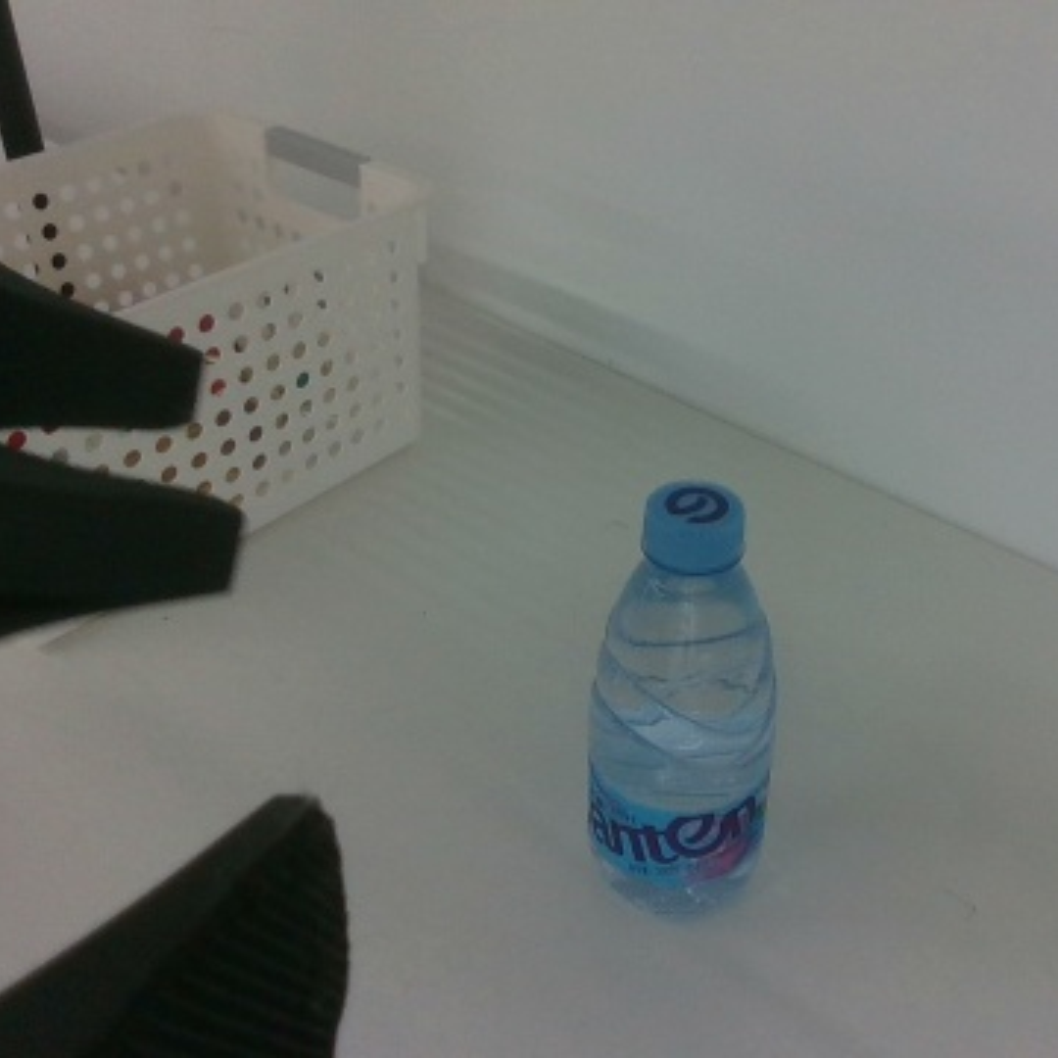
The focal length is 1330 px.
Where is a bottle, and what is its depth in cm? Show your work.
Location: (683, 709)
Endpoints: (592, 695), (777, 699)
Span in the image = √((777 - 592)² + (699 - 695)²) = 185 px
Physical span ≈ 6.1 cm
Depth = focal length × physical span / span in the image = 1330 × 6.1 / 185 = 43.9 cm
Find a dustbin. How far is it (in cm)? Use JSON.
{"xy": [295, 280], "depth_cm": 61.3}
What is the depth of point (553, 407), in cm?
77.1
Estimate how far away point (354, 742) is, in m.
0.552
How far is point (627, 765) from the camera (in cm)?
43.6
